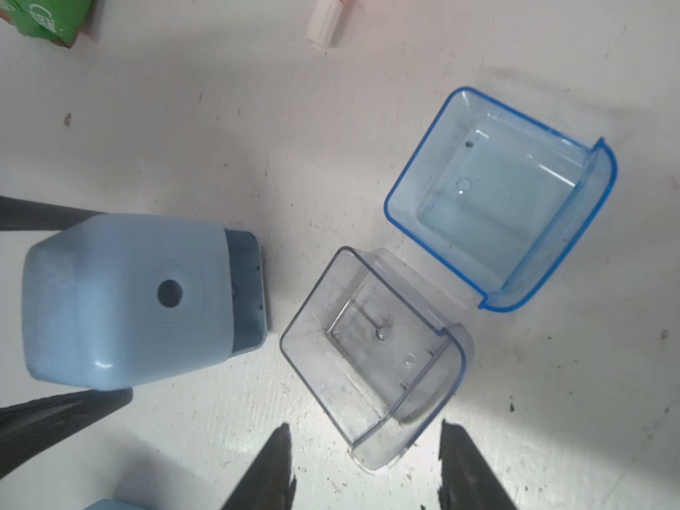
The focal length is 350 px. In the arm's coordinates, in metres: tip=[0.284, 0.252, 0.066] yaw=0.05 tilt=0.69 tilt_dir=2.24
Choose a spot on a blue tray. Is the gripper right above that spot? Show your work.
Blue tray: pixel (500, 200)
Where the gripper would land: (410, 380)
Gap right in the image: about 0.035 m
Gap up in the image: about 0.066 m
Image right, in the arm's axes = (cos(yaw), sin(yaw)) = (cos(0.05), sin(0.05)) = (0.999, 0.050)
Image up, in the arm's axes = (-sin(yaw), cos(yaw)) = (-0.050, 0.999)
Move = gap right * image right + gap up * image up = 0.035 * (0.999, 0.050) + 0.066 * (-0.050, 0.999) = (0.032, 0.068) m
New position = tip + move = (0.284, 0.252) + (0.032, 0.068) = (0.316, 0.320) m
Length of the move = sqrt(0.032^2 + 0.068^2) = 0.075 m
Lined up (within 0.02 m)? 0.075 >= 0.02, so no
